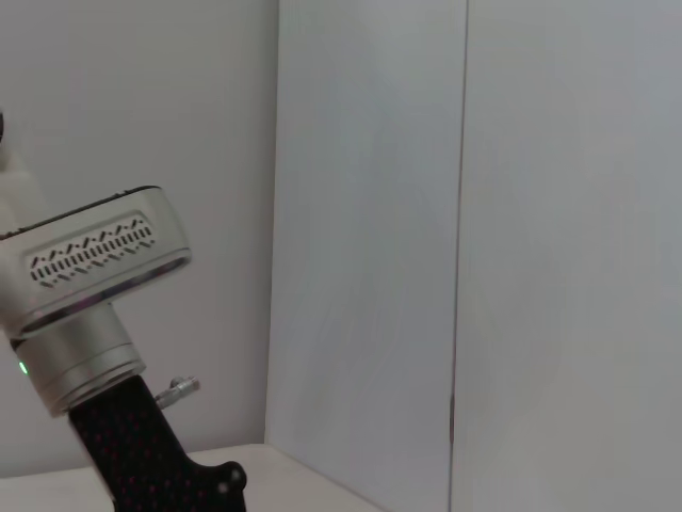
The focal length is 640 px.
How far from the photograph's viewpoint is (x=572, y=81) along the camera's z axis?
57.3 centimetres

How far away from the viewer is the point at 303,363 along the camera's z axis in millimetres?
930

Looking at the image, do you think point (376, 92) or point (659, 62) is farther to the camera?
point (376, 92)

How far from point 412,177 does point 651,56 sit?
0.292 meters

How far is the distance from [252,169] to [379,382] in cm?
39.7

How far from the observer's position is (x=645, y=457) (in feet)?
1.662

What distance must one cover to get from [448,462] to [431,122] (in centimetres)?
37.1

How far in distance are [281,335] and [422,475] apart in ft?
1.104

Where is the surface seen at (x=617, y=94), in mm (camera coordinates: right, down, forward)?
(223, -135, 539)

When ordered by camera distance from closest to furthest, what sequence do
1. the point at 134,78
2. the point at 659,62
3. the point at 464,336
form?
the point at 659,62 < the point at 464,336 < the point at 134,78

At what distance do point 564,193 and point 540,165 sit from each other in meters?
0.038

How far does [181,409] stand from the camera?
0.968 m

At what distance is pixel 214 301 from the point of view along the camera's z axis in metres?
0.980

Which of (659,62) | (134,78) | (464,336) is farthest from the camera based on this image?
(134,78)

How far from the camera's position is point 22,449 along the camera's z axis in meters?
0.846

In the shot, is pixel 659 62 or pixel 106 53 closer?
pixel 659 62

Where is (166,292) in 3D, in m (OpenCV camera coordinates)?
(-0.263, 0.051, 0.939)

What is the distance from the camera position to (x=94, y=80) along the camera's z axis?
0.853 meters

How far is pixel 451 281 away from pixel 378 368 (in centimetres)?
16.7

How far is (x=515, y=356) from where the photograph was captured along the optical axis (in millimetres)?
621

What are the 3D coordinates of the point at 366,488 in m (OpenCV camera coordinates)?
(0.022, 0.287, 0.808)

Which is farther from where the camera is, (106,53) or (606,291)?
(106,53)

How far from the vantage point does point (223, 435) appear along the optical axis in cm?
100.4
